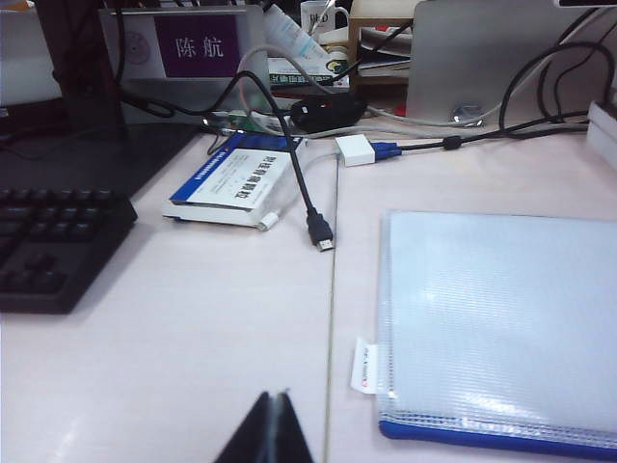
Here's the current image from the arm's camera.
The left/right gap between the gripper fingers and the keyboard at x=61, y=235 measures 20.8 centimeters left.
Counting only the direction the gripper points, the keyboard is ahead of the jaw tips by 25.6 centimeters.
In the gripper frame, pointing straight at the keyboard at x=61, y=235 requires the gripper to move down.
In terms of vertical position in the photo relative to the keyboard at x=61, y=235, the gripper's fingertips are further down.
